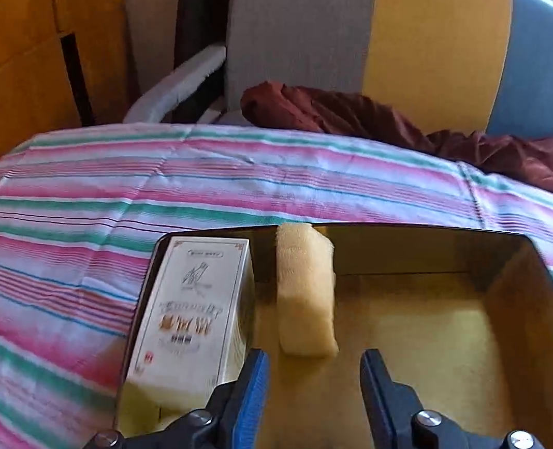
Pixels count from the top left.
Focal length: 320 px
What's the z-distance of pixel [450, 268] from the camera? The camera is separated from pixel [450, 268] by 22.2 cm.
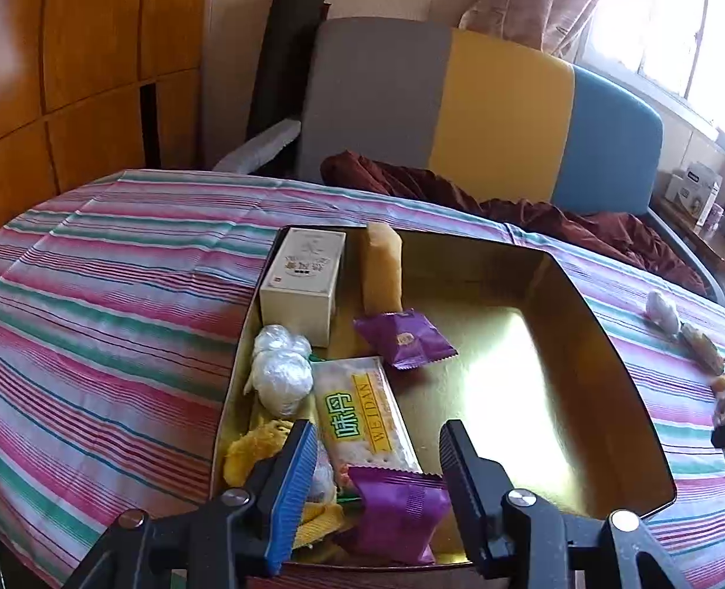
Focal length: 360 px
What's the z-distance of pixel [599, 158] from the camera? The camera is separated from pixel [599, 158] by 85.8 cm.
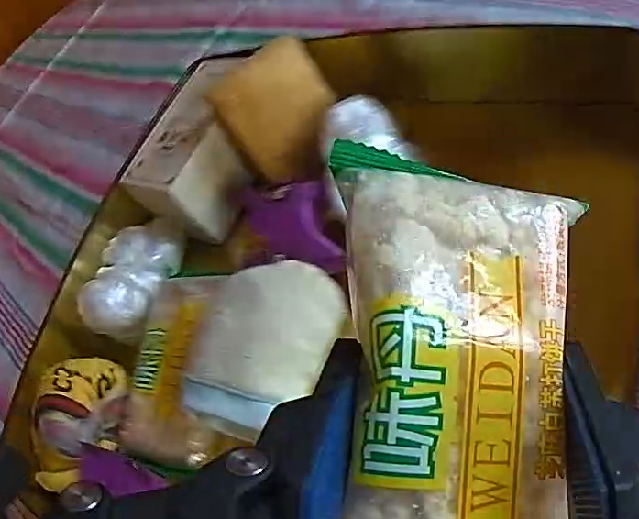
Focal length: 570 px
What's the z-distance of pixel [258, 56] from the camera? The camera is separated from pixel [258, 56] by 27.6 cm.
